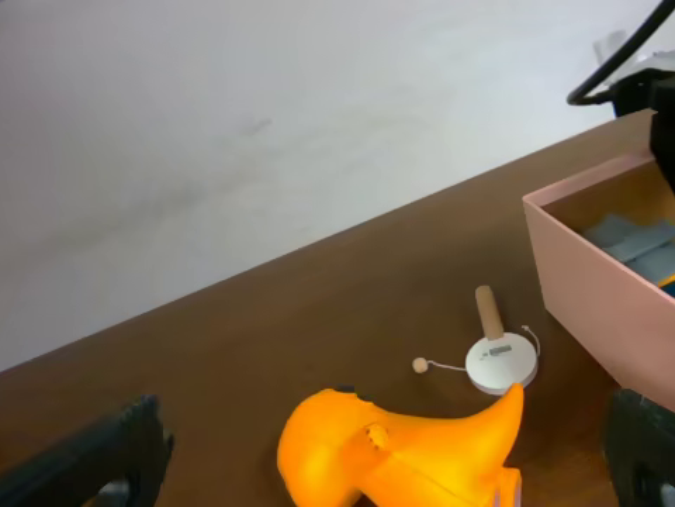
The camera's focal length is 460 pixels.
[request] Vertical misalignment, gripper frame, to the orange toy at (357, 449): how much and which way?
[reply] 12.2 centimeters down
[request] quick check: the white disc left or right of the tool tip
[reply] right
[request] What lateral offset do the fingertips have to make up to be aligned with the orange toy?
[reply] 1.6 centimeters to the left
